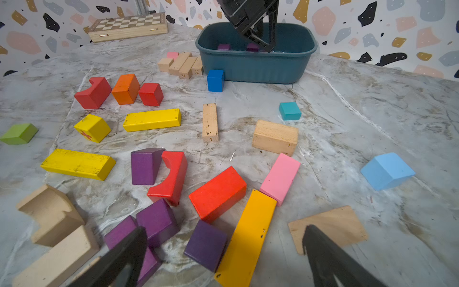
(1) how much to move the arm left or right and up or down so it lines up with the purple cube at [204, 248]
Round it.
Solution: Left by 2 cm, down by 6 cm.
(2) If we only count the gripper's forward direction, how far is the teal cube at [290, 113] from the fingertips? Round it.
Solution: 20 cm.
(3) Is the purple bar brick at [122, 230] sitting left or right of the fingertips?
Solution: Left.
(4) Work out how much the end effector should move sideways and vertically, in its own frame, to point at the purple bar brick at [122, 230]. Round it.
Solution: Left by 11 cm, down by 6 cm.
